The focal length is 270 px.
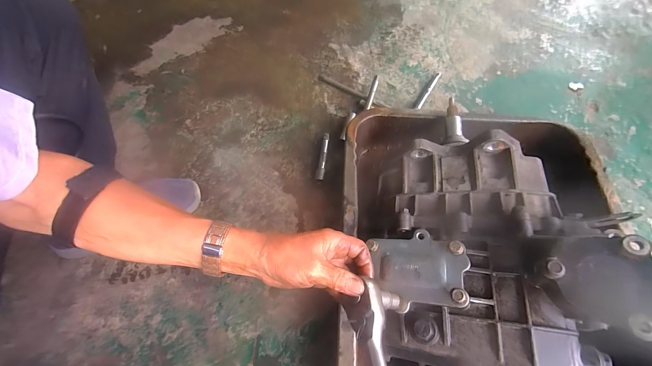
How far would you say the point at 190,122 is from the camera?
66.1 centimetres

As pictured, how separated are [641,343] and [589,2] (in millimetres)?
962

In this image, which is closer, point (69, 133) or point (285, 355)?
point (69, 133)

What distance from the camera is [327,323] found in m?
0.46

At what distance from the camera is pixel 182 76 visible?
2.414 ft

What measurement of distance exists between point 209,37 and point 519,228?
35.53 inches

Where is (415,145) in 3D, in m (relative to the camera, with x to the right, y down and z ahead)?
(0.133, -0.056, 0.408)

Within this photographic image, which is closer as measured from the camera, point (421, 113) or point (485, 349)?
point (485, 349)

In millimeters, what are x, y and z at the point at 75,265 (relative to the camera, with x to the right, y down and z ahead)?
(-464, 152, 507)

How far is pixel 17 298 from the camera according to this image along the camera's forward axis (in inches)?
19.19

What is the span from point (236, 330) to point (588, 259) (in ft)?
1.57

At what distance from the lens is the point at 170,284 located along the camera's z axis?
0.50 m

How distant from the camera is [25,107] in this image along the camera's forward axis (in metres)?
0.24

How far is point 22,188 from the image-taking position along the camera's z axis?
228mm

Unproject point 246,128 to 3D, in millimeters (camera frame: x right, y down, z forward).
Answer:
(-189, -129, 651)

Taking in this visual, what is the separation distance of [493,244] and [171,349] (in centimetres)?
51.2

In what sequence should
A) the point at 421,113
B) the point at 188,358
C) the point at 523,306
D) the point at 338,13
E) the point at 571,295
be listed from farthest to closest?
the point at 338,13, the point at 421,113, the point at 188,358, the point at 523,306, the point at 571,295

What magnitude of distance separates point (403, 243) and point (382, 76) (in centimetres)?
52.2

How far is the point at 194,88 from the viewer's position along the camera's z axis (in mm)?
713

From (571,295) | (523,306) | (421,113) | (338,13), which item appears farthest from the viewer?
(338,13)

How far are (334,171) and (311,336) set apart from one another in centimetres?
31.0

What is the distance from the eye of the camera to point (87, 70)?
0.32 metres

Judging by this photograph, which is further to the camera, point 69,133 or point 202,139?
point 202,139
